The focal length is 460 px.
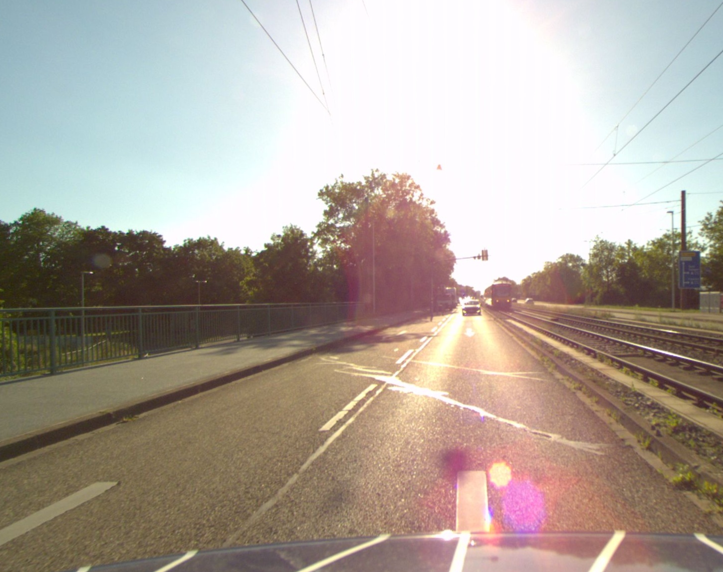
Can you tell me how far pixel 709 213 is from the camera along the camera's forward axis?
1863 inches

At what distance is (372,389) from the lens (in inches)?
346

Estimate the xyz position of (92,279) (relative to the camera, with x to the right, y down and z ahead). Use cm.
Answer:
(-3934, -78, 8157)

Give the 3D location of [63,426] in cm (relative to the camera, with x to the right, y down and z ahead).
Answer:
(-371, 184, 693)

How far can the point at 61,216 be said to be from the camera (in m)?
87.4

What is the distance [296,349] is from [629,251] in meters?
71.7

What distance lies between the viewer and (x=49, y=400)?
869 cm

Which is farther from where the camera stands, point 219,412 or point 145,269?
point 145,269

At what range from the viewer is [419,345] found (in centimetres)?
1646

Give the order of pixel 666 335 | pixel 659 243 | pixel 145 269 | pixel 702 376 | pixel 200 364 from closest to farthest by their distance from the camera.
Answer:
pixel 702 376 < pixel 200 364 < pixel 666 335 < pixel 659 243 < pixel 145 269

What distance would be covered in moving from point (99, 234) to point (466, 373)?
81.5m

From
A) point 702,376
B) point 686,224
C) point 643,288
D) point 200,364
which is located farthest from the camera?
point 643,288

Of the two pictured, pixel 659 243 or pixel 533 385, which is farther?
pixel 659 243

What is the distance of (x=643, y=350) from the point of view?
12.1m

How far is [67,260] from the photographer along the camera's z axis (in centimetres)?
7389

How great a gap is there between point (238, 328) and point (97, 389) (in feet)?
27.4

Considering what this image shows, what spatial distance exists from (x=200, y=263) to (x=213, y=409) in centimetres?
7196

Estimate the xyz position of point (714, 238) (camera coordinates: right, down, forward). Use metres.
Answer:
(42.00, -5.86, 46.78)

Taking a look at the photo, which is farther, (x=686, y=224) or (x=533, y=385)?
(x=686, y=224)

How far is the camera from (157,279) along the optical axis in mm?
78663

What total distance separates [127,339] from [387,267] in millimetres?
37729

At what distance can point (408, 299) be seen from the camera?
2468 inches

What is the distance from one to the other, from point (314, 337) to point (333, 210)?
88.3 feet
